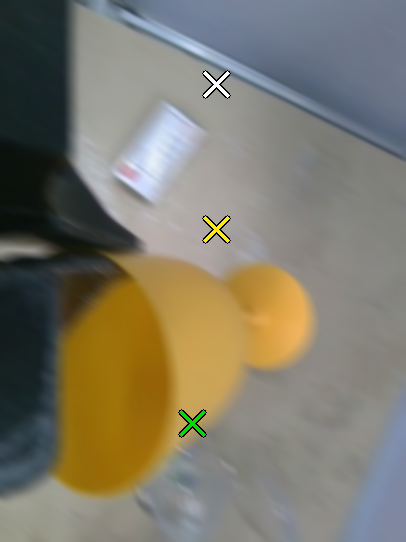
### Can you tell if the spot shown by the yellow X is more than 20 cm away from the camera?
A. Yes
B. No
A. Yes

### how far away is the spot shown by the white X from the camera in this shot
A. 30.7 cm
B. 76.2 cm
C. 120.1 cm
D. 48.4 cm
D. 48.4 cm

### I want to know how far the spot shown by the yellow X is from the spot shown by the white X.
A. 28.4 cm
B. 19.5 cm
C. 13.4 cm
B. 19.5 cm

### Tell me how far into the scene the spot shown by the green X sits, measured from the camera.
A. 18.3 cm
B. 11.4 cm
B. 11.4 cm

